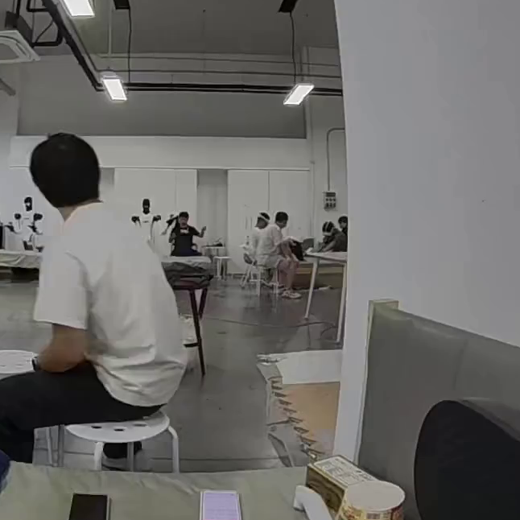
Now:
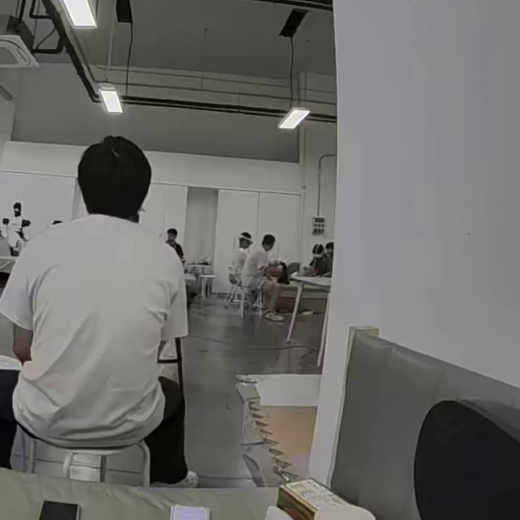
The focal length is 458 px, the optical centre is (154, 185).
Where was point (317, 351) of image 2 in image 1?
[336, 326]
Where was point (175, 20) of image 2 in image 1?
[173, 4]
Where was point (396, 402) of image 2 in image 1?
[419, 375]
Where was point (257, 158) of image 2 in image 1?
[265, 136]
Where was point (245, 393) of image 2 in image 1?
[267, 372]
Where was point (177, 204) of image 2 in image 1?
[187, 187]
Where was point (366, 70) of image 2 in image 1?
[369, 41]
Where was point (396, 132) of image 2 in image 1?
[403, 102]
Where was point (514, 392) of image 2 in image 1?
out of view
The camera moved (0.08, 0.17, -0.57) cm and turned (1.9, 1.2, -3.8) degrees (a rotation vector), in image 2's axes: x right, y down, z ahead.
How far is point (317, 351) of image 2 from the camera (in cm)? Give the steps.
In image 1: (336, 326)
Lens distortion: too large to triangulate
Estimated depth ≈ 457.3 cm
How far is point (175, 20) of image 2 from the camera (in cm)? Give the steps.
In image 1: (173, 4)
Lens distortion: too large to triangulate
Estimated depth ≈ 827.9 cm
